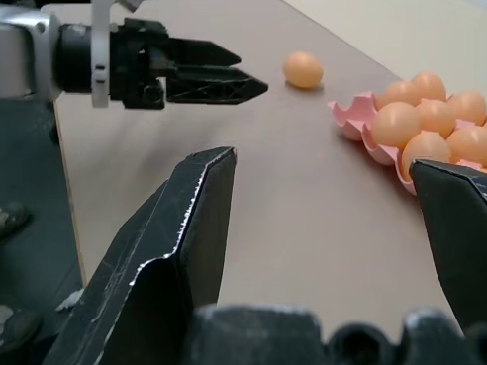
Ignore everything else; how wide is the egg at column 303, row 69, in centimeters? Roughly 4 cm.
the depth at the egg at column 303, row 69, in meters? Close to 0.44 m.
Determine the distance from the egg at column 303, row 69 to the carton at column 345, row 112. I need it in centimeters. 8 cm or so.
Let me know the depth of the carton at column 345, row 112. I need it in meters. It's roughly 0.39 m from the lens.
